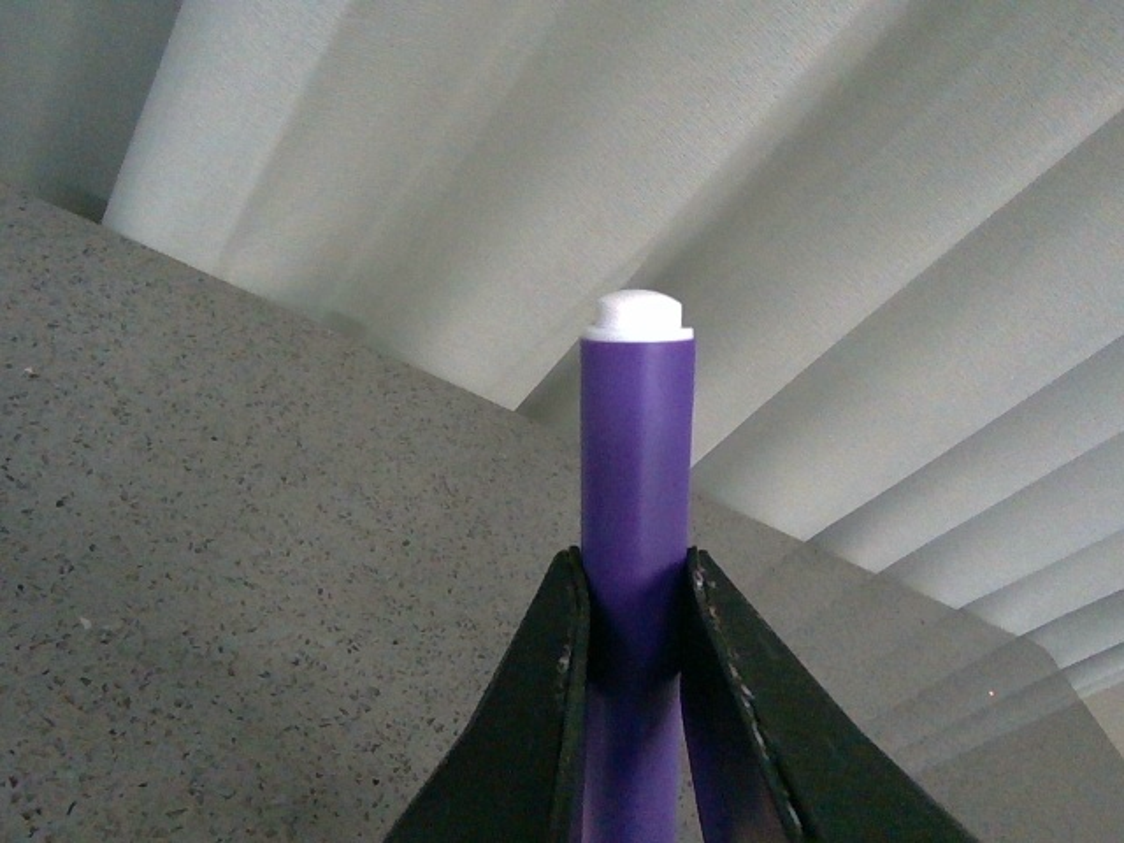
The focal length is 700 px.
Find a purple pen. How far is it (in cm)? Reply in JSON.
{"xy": [638, 352], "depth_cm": 8.6}
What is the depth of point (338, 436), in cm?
31.6
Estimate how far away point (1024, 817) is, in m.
0.518
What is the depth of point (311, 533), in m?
0.273
